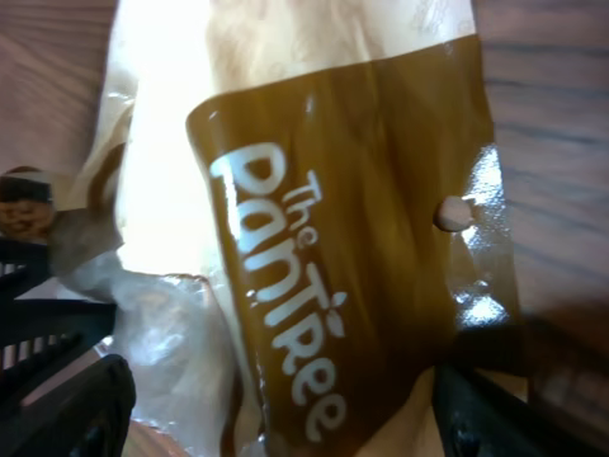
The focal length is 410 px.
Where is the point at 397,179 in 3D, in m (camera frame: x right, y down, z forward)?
(0.020, -0.011, 0.090)

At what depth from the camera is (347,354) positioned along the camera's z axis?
3.62 inches

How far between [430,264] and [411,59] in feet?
0.14

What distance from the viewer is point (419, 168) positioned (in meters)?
0.09

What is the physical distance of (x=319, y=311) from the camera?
0.09 m

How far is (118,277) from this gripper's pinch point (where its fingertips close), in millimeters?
86

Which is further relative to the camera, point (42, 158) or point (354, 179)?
point (42, 158)

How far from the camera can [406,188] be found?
0.295 feet

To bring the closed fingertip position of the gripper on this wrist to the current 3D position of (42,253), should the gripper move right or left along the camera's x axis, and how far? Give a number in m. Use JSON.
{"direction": "left", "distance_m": 0.108}

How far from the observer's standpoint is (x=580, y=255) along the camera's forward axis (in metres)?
0.08

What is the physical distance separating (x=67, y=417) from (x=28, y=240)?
0.13 meters

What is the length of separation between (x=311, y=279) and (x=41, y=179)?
13.5 cm

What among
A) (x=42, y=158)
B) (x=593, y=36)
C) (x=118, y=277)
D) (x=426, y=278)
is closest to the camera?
(x=593, y=36)

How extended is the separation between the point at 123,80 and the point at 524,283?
139mm

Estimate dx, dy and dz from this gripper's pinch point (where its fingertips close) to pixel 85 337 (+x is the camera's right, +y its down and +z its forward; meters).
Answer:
(-0.081, 0.008, 0.061)

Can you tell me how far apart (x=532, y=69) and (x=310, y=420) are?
0.275 ft

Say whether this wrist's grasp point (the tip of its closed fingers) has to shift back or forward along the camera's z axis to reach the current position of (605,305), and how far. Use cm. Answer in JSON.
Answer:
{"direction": "back", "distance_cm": 2.0}

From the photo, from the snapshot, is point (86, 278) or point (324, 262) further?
point (86, 278)

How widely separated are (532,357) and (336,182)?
54mm

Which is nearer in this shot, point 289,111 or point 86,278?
point 289,111

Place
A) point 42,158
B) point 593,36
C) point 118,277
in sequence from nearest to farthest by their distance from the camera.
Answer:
point 593,36 → point 118,277 → point 42,158

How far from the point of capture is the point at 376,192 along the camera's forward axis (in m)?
0.09

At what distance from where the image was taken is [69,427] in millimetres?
67

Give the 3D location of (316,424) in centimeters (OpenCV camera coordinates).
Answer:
(0.3, 4.4, 9.3)

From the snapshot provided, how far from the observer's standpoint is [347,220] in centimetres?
9.2

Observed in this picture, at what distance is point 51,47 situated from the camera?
0.609 feet

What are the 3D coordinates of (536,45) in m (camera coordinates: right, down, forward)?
(0.040, -0.032, 0.073)
